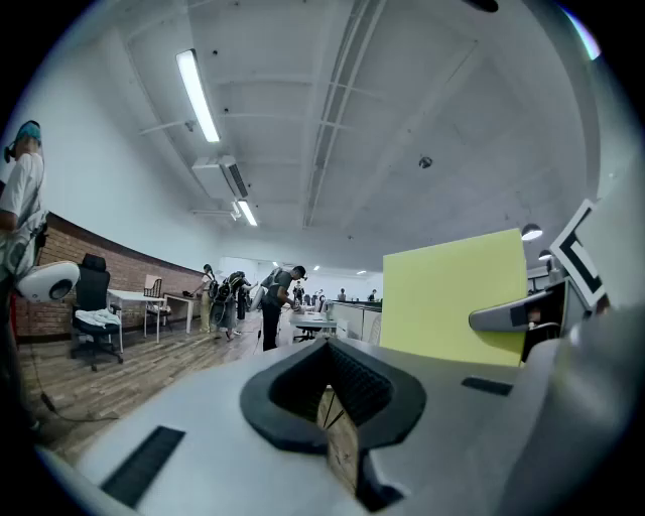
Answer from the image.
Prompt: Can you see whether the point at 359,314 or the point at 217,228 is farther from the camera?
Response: point at 217,228

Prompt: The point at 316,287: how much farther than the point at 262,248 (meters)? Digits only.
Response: 0.80

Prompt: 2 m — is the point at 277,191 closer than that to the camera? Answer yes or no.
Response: No.

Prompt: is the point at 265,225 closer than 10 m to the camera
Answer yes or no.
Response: Yes.

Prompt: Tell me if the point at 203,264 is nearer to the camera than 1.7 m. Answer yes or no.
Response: No.

